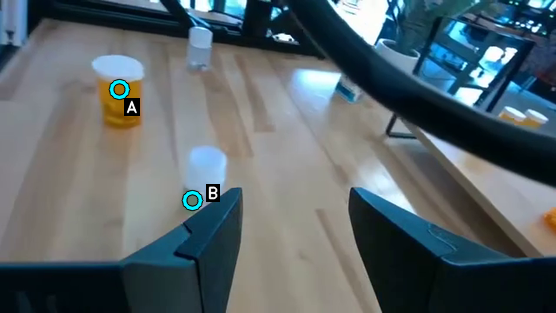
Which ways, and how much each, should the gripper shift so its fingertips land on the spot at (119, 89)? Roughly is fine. Left 18 cm, up 2 cm, forward 20 cm.
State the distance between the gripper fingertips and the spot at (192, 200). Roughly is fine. 16 cm.
